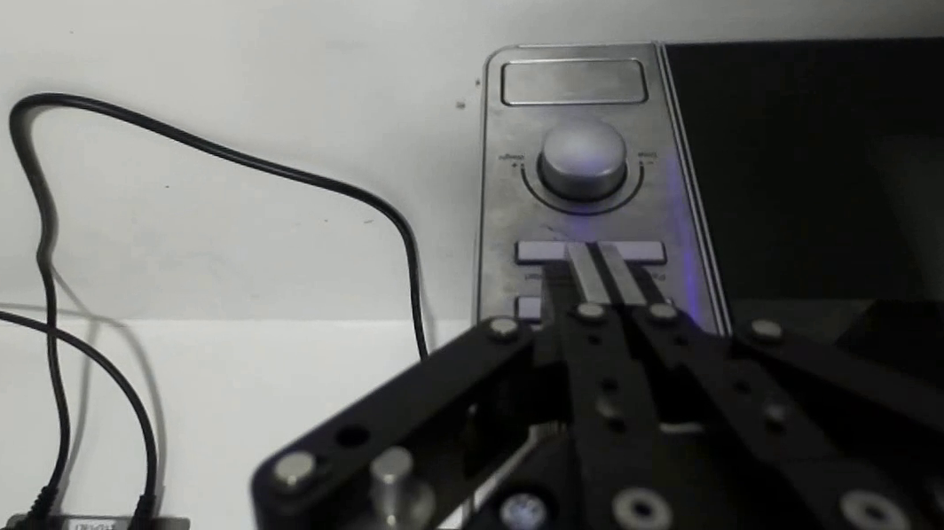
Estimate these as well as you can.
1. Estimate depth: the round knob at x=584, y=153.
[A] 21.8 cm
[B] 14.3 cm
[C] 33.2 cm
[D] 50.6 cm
[A]
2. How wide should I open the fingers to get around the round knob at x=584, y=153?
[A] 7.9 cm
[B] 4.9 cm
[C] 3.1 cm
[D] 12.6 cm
[C]
